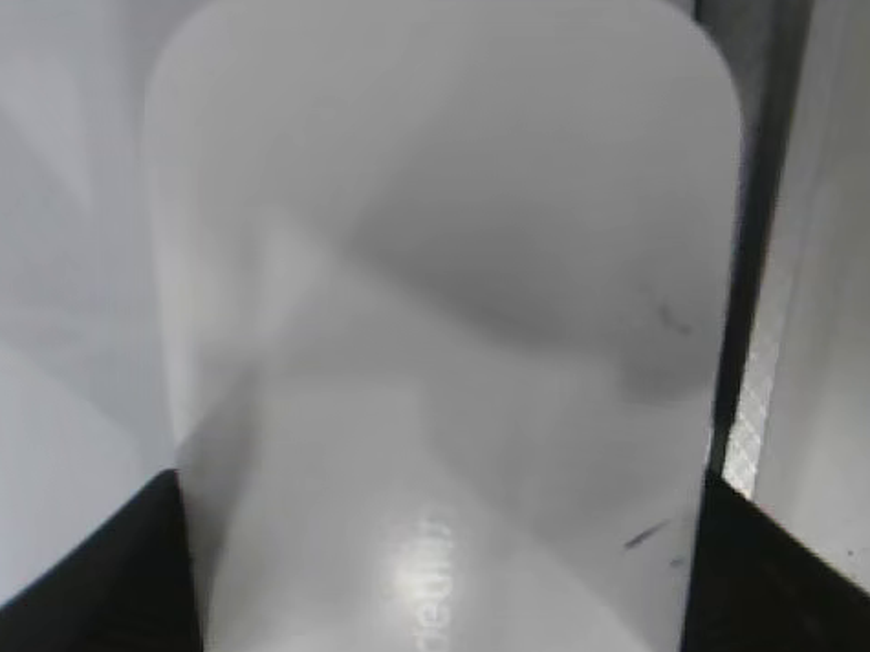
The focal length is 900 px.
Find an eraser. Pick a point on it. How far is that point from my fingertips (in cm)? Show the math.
Where the fingertips would meet: at (433, 526), depth ≈ 12.1 cm
Eraser: at (438, 299), depth ≈ 10.0 cm
Ahead = object depth - fingertip depth = 10.0 - 12.1 = -2.1 cm
Right of the fingertips ≈ 0.1 cm
Down from the fingertips ≈ -3.0 cm
Distance = sqrt(ahead^2 + right^2 + down^2) = sqrt((-2.1)^2 + 0.1^2 + (-3.0)^2) = 3.7 cm
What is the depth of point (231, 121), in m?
0.10
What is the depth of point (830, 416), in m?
0.14
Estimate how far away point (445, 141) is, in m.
0.09
